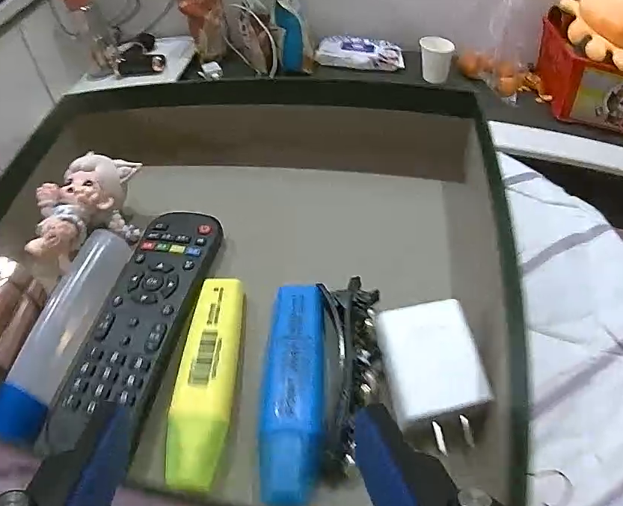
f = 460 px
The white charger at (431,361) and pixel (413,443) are 4 cm apart.
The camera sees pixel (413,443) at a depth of 18 cm.
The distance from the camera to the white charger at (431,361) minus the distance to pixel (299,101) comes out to -9 cm.
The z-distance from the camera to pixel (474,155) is 26 cm.
